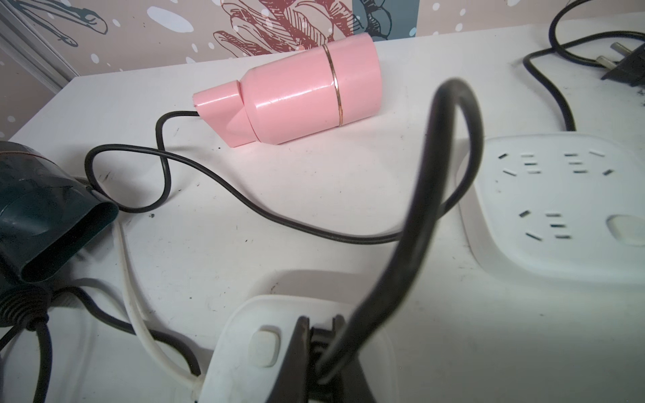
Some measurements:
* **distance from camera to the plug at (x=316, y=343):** 83mm
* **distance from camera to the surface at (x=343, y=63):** 184mm
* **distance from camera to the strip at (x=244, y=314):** 130mm
